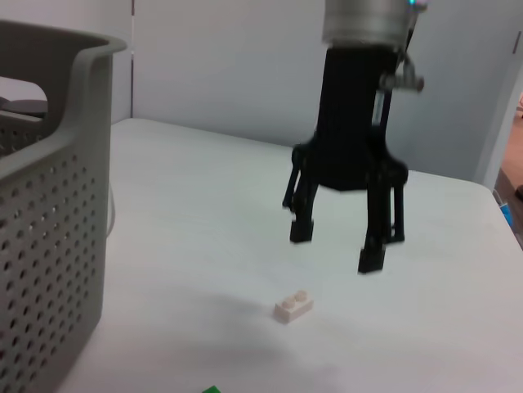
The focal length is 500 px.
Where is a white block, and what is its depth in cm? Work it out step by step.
Position in the image: (293, 307)
Endpoints: (275, 317), (308, 297)
Span in the image = √((308 − 275)² + (317 − 297)²) = 39 px
Actual span ≈ 3.1 cm
Depth = focal length × actual span / span in the image = 500 × 3.1 / 39 = 39.7 cm
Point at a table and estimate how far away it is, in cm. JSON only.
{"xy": [205, 213], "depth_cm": 55.0}
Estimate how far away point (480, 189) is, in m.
0.734
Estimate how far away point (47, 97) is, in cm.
33.1
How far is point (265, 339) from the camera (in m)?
0.364
